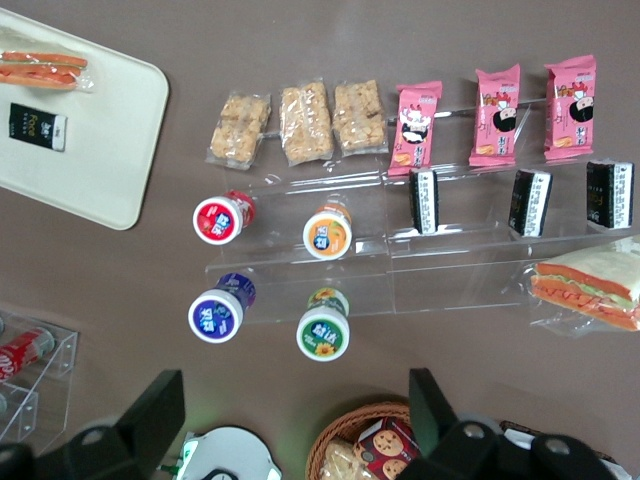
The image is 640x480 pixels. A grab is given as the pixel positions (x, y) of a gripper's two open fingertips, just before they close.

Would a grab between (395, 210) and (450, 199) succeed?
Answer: Yes

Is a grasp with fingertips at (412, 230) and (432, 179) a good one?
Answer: No

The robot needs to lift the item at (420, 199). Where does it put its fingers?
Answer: [[401, 201], [442, 197]]

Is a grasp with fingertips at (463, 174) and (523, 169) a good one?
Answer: No

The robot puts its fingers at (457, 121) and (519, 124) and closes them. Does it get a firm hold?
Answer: Yes

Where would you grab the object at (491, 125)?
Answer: [[455, 120], [521, 124]]

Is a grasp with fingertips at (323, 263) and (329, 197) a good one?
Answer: Yes

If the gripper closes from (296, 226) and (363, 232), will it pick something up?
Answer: Yes

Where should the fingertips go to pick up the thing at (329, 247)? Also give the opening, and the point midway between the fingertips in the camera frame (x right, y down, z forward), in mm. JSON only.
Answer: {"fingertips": [[299, 220], [358, 242]], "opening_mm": 76, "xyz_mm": [6, -11, 465]}

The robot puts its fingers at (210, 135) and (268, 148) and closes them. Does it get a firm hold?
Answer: Yes

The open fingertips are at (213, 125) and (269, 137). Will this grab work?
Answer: Yes

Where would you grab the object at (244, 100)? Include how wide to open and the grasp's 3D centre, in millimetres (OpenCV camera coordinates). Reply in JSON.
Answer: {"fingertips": [[214, 121], [269, 139]], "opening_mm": 85, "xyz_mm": [-120, -161, 559]}

